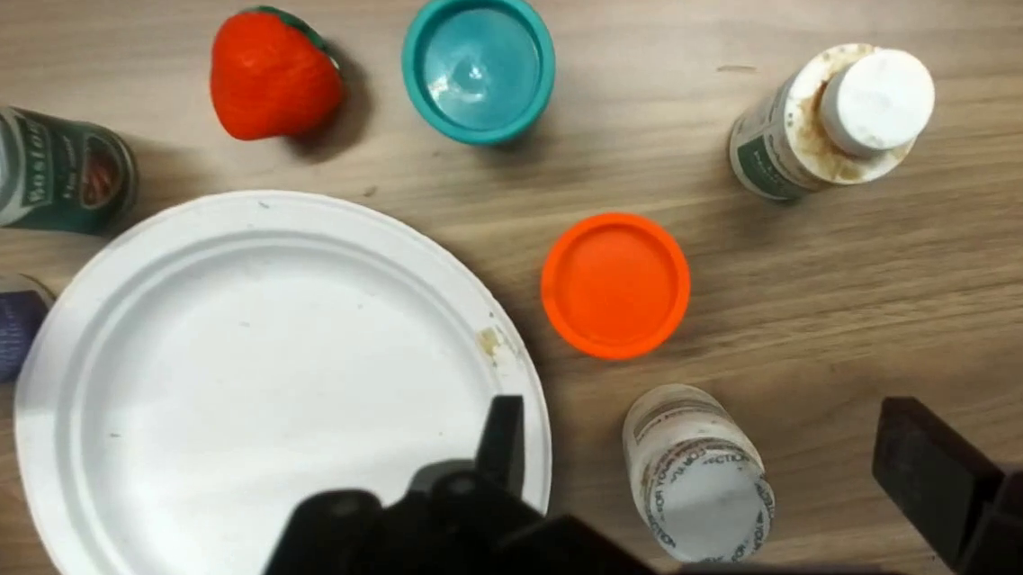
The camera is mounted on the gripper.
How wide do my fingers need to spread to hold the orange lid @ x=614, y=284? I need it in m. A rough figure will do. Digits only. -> 0.05
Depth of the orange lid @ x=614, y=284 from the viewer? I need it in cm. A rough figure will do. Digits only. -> 23
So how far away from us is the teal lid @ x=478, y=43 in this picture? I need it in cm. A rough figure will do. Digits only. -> 22
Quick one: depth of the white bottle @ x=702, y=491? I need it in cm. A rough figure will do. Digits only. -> 20
